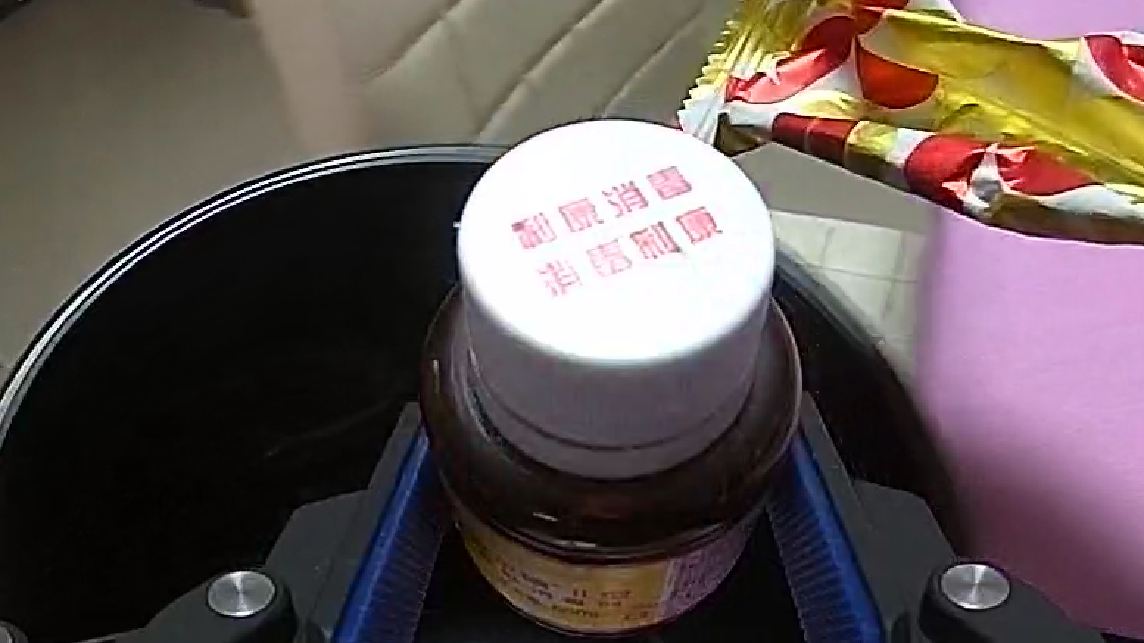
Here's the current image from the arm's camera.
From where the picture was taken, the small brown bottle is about 7.5 centimetres away.
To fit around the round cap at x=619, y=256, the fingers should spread 2.6 centimetres.
